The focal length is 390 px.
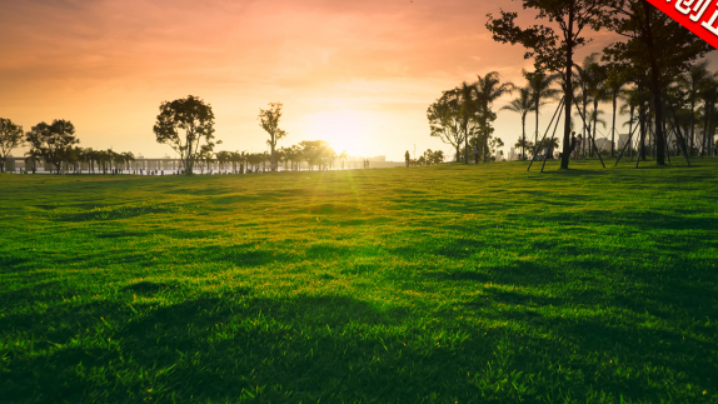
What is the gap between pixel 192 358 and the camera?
12.7 feet

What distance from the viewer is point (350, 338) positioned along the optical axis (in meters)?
4.27

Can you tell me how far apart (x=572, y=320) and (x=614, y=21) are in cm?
2994

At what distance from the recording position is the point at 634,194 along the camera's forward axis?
46.4 ft

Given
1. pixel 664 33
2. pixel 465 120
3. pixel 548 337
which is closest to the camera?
pixel 548 337

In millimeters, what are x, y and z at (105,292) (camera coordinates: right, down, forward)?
(-3633, 1295, 5624)

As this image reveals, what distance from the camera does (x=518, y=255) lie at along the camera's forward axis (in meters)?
7.36

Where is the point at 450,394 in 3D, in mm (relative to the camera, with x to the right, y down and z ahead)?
(788, 1655, 3365)

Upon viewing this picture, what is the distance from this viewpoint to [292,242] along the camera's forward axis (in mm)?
9088

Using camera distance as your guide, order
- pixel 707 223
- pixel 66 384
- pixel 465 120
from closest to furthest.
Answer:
pixel 66 384, pixel 707 223, pixel 465 120

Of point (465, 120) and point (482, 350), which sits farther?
point (465, 120)

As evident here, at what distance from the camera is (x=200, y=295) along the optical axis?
213 inches

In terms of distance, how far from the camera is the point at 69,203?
18471mm

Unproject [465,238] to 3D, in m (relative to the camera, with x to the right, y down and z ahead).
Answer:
(2.42, 0.83, 8.91)

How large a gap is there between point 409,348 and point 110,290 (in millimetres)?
4422

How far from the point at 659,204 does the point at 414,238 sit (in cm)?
814

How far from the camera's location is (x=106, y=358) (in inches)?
154

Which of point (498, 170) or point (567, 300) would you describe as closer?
point (567, 300)

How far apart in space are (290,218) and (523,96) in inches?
2287

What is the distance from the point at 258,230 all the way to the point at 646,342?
8.78 m

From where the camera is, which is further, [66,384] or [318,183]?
[318,183]

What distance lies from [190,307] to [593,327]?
16.1 feet

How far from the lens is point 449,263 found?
7.02 meters
